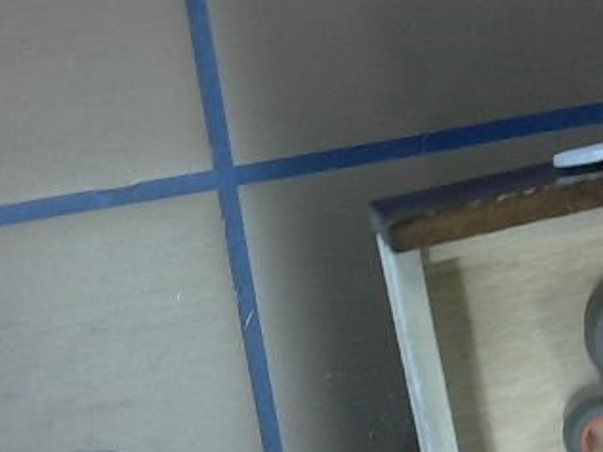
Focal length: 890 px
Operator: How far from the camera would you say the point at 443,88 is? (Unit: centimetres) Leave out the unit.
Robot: 43.0
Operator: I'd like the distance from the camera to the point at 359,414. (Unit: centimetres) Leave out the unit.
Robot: 46.2
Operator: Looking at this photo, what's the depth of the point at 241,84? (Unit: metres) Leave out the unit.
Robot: 0.430
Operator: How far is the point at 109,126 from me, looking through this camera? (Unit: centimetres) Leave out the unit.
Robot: 43.3
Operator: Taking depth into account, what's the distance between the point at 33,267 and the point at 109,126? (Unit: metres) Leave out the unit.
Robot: 0.081
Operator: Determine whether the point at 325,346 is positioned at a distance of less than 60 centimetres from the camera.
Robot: Yes.
